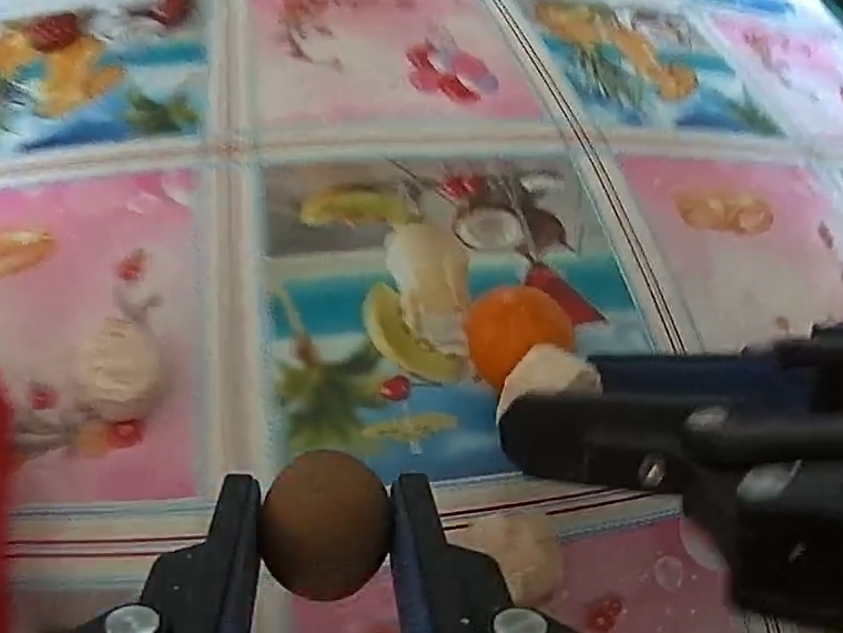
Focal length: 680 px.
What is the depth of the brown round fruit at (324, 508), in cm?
11.7
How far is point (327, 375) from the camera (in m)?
0.198
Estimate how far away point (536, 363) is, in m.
0.141
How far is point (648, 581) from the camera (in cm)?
16.1
